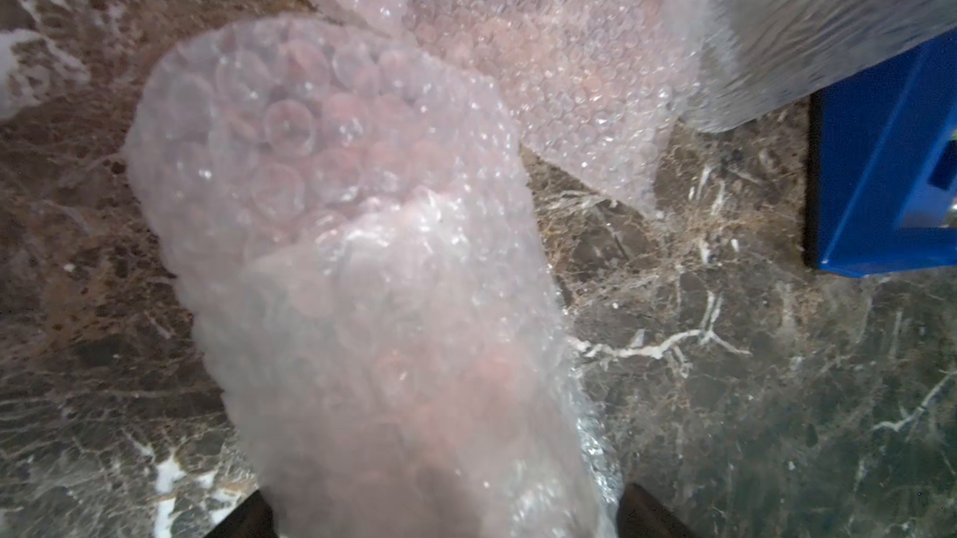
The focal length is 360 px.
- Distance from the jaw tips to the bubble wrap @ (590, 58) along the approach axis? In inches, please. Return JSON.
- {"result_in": 6.2}
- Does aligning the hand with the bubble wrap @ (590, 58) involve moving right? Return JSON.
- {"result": true}
